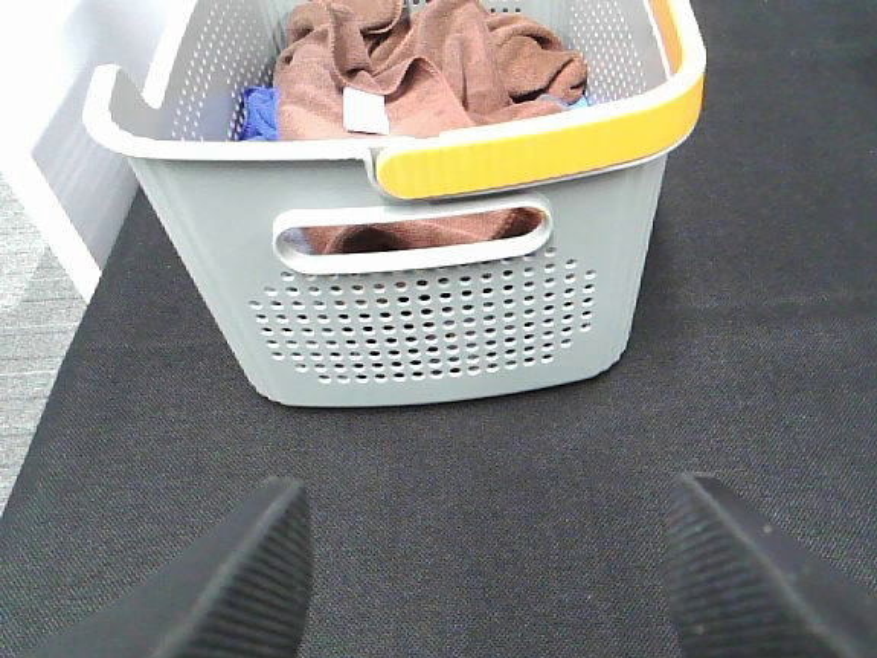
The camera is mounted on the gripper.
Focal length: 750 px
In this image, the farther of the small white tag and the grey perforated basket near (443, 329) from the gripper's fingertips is the small white tag.
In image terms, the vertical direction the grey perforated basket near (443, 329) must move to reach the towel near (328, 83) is up.
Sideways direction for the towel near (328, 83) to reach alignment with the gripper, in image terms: right.
